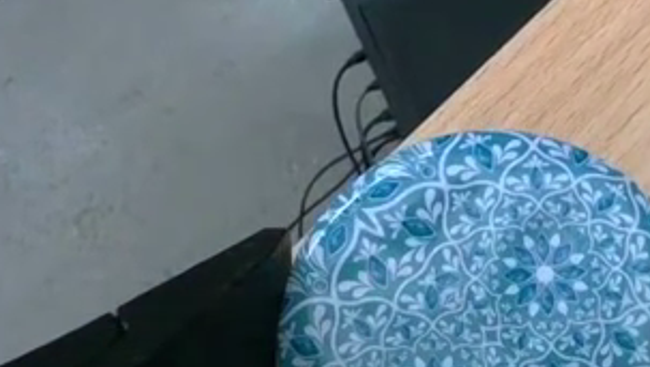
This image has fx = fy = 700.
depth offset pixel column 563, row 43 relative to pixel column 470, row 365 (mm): 54
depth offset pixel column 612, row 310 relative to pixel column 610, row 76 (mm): -52
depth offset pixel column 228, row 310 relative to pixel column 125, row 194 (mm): -1213
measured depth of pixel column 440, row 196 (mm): 99
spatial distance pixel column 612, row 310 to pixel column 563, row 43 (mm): 75
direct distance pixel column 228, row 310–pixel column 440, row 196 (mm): 34
